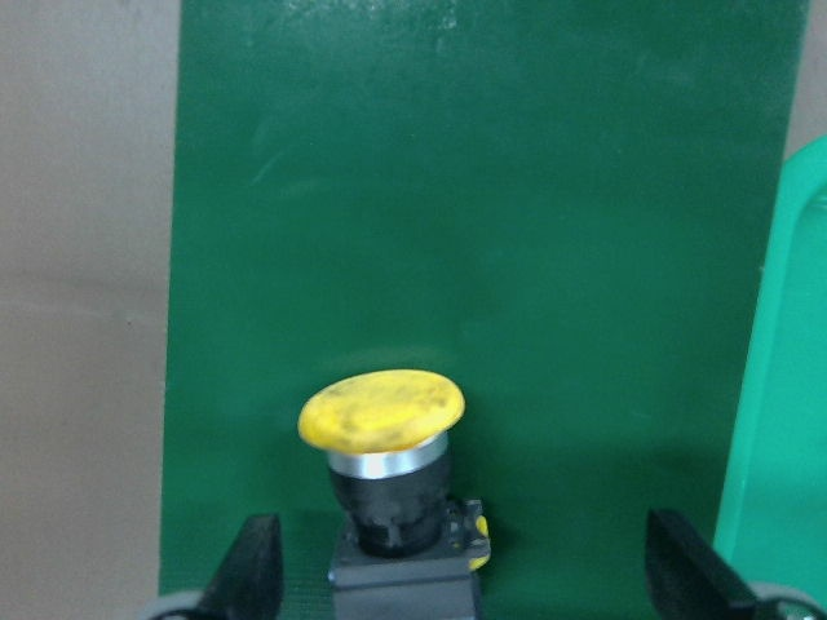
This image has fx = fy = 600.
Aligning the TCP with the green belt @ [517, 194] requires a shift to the right.
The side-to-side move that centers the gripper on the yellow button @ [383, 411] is 2.0 centimetres left.
